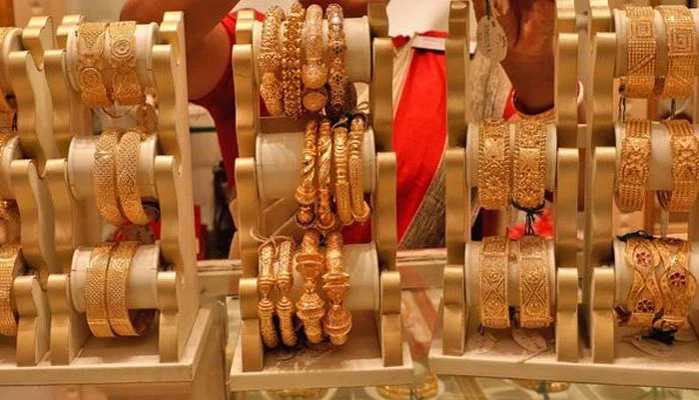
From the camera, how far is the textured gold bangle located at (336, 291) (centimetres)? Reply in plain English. In this image, the depth of the textured gold bangle located at (336, 291) is roughly 93 cm.
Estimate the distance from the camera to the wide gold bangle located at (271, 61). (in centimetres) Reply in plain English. The wide gold bangle located at (271, 61) lies at roughly 92 cm from the camera.
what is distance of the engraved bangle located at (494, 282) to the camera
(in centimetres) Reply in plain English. The estimated depth of the engraved bangle located at (494, 282) from the camera is 95 cm.
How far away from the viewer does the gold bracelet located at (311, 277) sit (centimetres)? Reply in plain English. The range from the camera to the gold bracelet located at (311, 277) is 93 cm.
